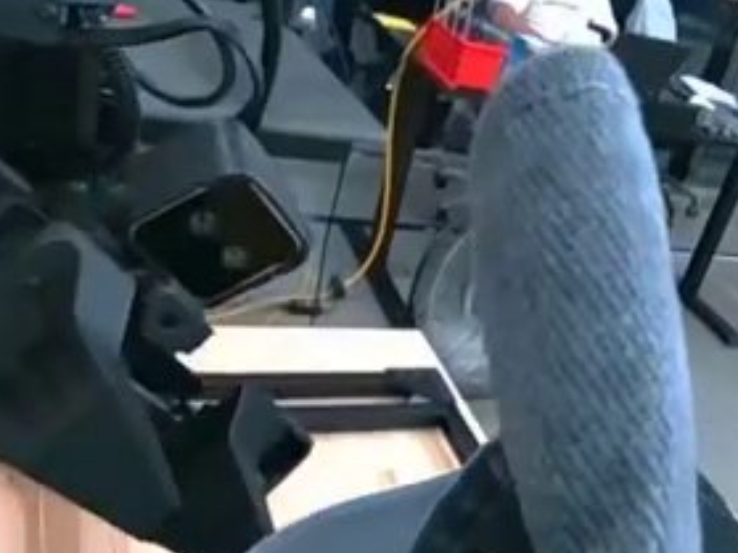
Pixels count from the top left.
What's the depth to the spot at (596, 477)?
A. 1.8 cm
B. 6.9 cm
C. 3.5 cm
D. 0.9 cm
B.
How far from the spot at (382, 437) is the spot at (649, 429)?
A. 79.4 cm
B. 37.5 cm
A.
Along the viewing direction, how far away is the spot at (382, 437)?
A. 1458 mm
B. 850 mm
B.
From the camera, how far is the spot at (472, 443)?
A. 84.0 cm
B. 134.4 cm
A.
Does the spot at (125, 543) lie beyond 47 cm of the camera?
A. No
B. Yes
B.
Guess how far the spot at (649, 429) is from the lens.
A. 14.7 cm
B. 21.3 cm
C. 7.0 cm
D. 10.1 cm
C.
